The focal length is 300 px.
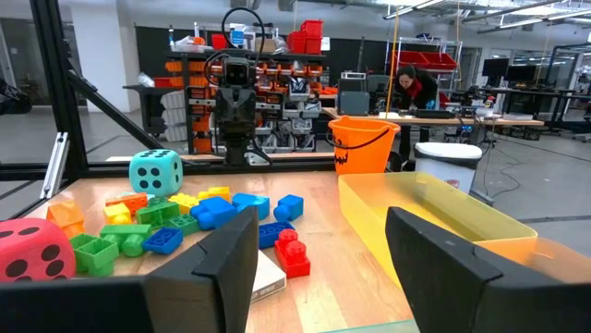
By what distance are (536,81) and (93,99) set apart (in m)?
6.119

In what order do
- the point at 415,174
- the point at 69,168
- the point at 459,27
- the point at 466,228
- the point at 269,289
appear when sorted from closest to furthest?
the point at 269,289, the point at 466,228, the point at 415,174, the point at 69,168, the point at 459,27

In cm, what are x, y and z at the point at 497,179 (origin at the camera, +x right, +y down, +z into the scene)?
(212.2, 12.7, 313.6)

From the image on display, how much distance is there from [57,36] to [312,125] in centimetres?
195.8

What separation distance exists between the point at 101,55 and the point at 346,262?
5.246 meters

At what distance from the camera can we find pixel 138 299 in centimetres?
3.7

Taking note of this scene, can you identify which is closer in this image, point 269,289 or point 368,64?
point 269,289

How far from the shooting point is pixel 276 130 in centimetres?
236.6

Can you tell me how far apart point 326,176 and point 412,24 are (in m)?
5.290

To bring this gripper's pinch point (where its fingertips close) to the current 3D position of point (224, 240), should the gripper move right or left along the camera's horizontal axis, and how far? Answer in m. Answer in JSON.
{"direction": "left", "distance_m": 0.029}

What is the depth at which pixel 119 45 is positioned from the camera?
4.349m

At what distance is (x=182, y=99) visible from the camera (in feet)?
8.917

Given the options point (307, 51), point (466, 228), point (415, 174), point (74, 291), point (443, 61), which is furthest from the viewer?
point (443, 61)

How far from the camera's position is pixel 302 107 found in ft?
7.482

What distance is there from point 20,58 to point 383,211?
5.882 meters

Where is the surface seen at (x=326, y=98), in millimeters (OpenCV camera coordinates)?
(279, -659, 2838)

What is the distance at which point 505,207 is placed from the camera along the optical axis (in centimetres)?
250.6

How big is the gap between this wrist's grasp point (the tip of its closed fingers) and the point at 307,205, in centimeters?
46.6

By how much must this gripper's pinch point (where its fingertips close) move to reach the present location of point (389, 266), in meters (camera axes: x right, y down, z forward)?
(0.105, 0.105, 0.263)

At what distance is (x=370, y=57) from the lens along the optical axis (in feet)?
15.897

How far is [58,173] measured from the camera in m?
0.590

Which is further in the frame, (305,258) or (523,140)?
(523,140)

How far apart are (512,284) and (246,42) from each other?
7.786 ft

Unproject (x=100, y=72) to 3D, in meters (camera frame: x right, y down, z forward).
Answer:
(-2.922, -1.412, 4.383)

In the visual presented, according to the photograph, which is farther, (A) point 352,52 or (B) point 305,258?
(A) point 352,52

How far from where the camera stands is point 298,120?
2.319 meters

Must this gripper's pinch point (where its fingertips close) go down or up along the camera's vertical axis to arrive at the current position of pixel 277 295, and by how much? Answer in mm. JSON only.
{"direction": "down", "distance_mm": 128}
